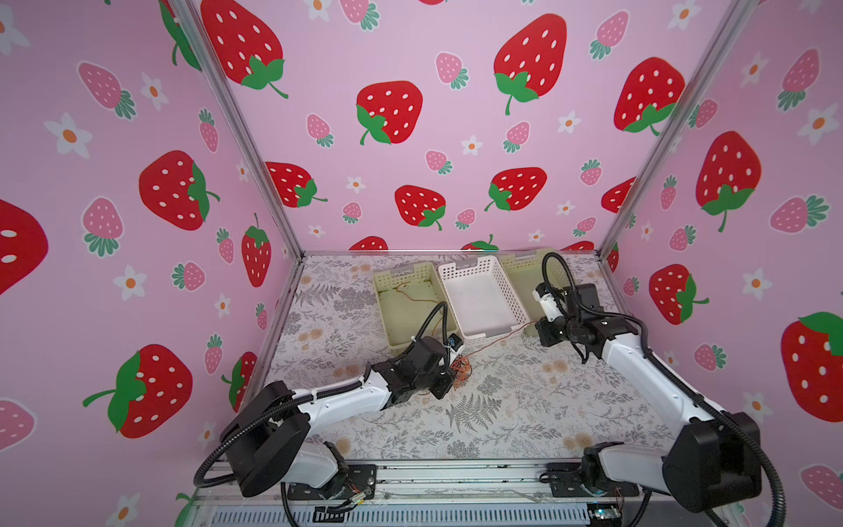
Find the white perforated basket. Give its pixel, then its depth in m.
(480, 302), 1.066 m
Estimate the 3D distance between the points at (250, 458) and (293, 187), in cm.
86.0
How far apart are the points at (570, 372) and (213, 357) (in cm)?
96.0
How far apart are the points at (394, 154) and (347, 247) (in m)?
0.437
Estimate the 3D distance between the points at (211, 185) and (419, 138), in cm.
55.3
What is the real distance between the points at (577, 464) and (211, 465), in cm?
75.5
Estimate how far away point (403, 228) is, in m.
1.177
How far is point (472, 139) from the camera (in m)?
0.942
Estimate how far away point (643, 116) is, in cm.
89.3
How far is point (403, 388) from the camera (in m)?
0.619
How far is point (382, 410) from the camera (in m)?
0.606
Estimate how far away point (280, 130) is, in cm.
92.4
